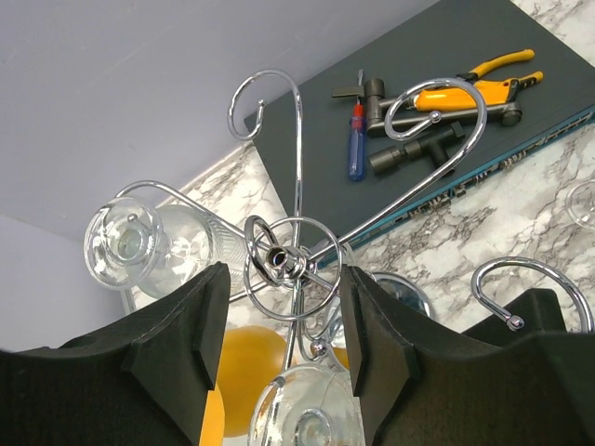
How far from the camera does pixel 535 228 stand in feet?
1.498

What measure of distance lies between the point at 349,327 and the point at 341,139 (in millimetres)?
445

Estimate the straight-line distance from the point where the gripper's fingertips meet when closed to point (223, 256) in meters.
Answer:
0.090

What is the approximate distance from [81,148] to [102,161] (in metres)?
0.038

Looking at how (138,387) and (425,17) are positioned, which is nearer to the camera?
(138,387)

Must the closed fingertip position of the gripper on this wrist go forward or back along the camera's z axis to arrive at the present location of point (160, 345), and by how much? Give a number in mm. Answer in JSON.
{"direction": "back", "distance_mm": 71}

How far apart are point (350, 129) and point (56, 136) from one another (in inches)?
16.45

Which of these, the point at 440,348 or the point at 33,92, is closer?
the point at 440,348

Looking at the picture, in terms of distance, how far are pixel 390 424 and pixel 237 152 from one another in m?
0.625

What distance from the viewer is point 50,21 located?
1.319ft

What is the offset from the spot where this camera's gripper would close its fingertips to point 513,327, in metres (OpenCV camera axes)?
(0.101, 0.025, 0.010)

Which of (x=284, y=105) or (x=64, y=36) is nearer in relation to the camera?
(x=64, y=36)

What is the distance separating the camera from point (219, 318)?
13.5 cm

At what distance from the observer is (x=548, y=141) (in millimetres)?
480

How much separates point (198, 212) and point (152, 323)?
0.160m

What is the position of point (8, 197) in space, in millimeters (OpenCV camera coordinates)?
(-436, -45, 538)

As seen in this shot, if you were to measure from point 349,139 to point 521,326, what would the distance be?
16.51 inches

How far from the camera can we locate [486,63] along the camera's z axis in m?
0.496

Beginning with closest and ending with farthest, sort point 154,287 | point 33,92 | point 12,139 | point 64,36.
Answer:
point 154,287 → point 64,36 → point 33,92 → point 12,139

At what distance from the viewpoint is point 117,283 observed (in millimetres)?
213

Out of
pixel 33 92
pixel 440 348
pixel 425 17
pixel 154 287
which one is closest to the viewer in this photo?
pixel 440 348

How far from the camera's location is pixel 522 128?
0.461 meters

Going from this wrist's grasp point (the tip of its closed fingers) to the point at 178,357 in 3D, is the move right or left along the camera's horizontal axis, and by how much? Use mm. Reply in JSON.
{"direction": "left", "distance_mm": 24}

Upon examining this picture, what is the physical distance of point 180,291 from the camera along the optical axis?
11.0cm

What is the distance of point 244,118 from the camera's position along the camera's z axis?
24.68 inches

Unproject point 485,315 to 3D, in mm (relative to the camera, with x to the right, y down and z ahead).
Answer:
(225, 107, 440)

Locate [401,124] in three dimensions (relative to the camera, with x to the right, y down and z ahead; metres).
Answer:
(0.138, -0.142, 0.498)
